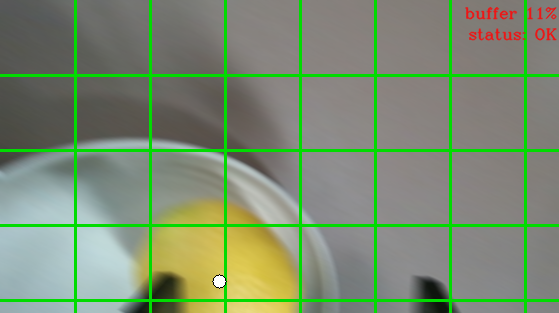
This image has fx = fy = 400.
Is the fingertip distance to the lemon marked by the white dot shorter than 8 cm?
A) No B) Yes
B
